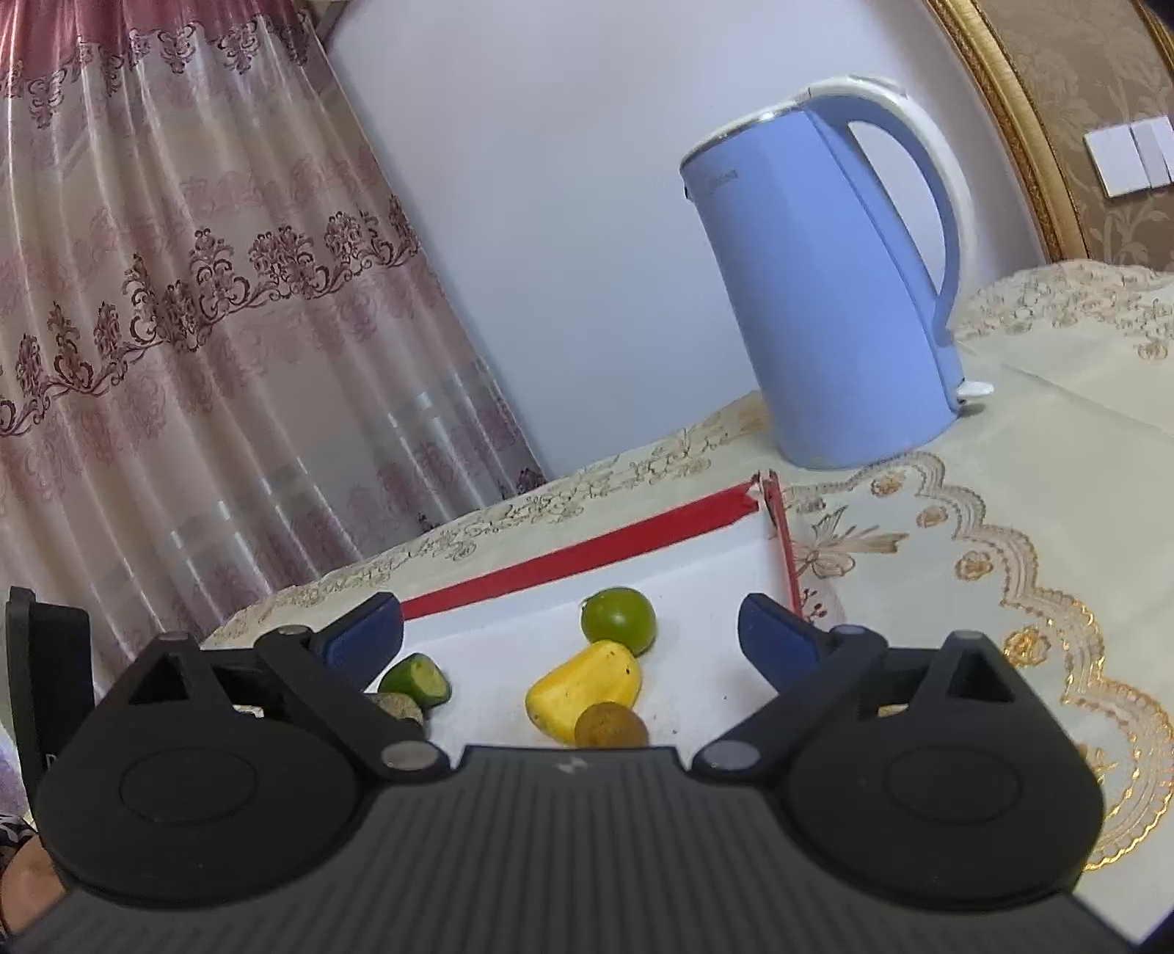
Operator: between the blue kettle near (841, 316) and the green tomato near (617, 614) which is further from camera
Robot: the blue kettle
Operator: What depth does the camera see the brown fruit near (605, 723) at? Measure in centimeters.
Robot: ~18.2 centimeters
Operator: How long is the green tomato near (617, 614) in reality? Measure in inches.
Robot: ~1.4 inches
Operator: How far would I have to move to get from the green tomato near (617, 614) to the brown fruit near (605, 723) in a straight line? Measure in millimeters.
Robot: ~65 millimeters
